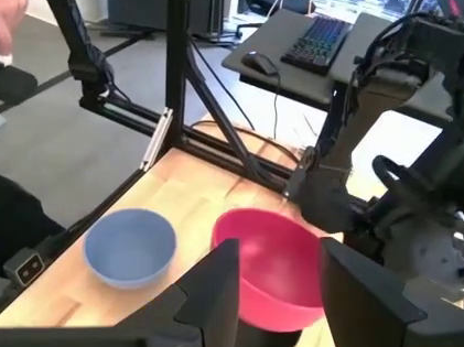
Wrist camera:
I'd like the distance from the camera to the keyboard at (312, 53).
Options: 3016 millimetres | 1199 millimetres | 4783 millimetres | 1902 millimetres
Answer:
1199 millimetres
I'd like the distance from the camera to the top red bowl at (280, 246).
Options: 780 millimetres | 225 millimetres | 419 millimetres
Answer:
419 millimetres
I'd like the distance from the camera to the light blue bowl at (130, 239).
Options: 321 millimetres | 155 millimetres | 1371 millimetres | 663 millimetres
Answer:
663 millimetres
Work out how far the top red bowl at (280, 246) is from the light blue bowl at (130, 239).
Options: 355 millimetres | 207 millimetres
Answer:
355 millimetres
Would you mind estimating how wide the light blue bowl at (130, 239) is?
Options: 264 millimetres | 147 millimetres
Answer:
147 millimetres
